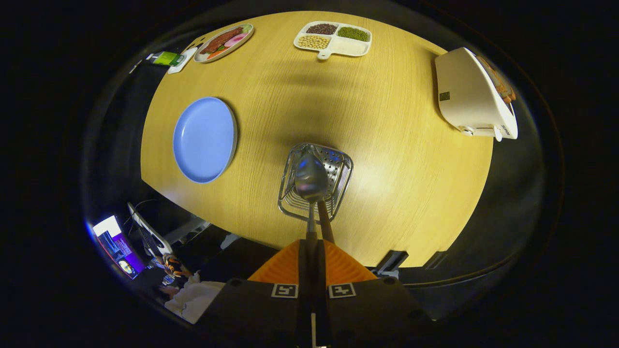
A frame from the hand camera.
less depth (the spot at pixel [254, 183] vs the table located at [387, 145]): the table located at [387, 145]
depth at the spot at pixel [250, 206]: 31.7 cm
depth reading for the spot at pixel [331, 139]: 26.5 cm
